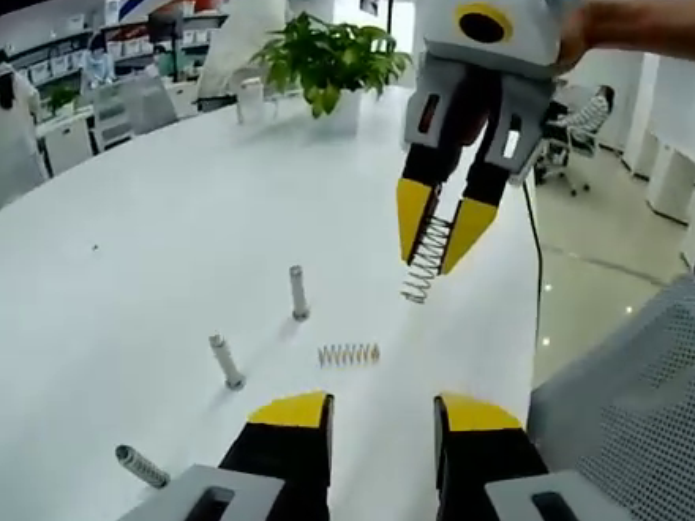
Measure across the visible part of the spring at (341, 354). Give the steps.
True size: about 5.3 cm
Edges: (319, 356), (379, 353)
Apparent size = sqrt((379 - 319)^2 + (356 - 353)^2) = 60 px
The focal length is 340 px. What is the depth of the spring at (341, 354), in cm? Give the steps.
Depth = focal length * true size / apparent size = 340 * 5.3 / 60 = 30.0 cm
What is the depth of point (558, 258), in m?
1.906
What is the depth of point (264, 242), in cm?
41.5
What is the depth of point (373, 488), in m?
0.183
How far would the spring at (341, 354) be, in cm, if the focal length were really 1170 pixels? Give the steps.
Depth = focal length * true size / apparent size = 1170 * 5.3 / 60 = 103.3 cm
